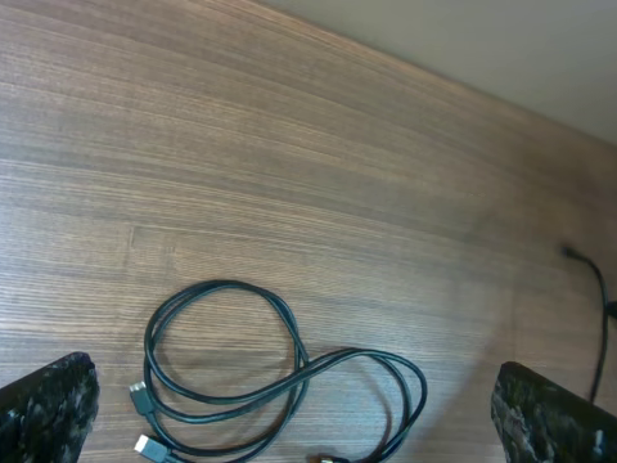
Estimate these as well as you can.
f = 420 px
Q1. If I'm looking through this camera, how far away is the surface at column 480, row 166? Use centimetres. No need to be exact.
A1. 58 centimetres.

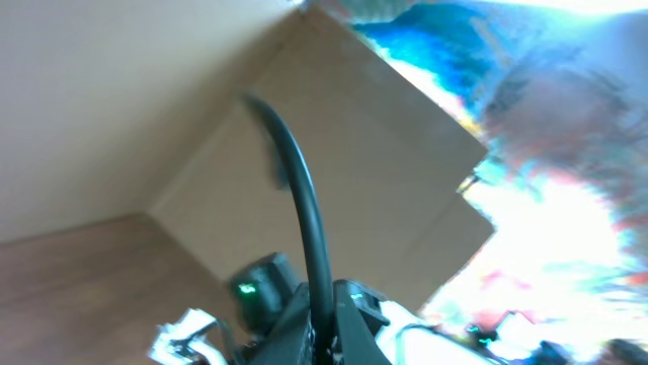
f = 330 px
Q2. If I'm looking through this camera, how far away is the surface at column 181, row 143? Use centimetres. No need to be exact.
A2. 85 centimetres.

